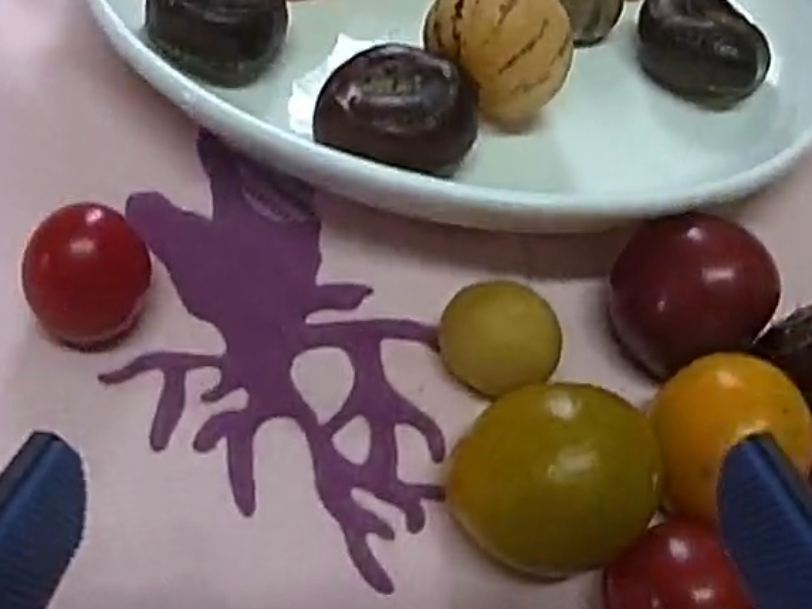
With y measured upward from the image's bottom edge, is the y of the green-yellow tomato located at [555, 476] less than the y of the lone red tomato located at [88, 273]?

yes

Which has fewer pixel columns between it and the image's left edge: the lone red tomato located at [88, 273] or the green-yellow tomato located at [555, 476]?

the lone red tomato

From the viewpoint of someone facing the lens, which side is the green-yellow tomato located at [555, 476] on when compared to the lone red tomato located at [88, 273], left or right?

left

